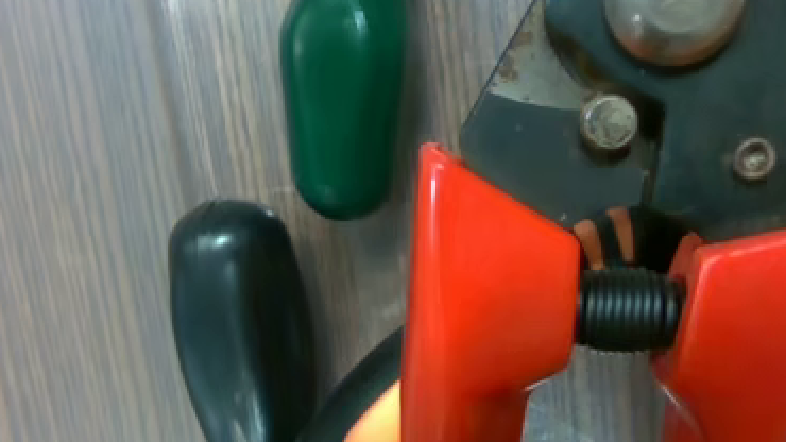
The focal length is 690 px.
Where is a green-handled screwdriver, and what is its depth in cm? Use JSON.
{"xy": [345, 28], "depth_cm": 10.1}
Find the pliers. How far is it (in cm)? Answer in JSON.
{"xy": [657, 215], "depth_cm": 7.5}
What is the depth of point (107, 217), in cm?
13.2
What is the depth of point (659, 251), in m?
0.077
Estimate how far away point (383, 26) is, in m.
0.103
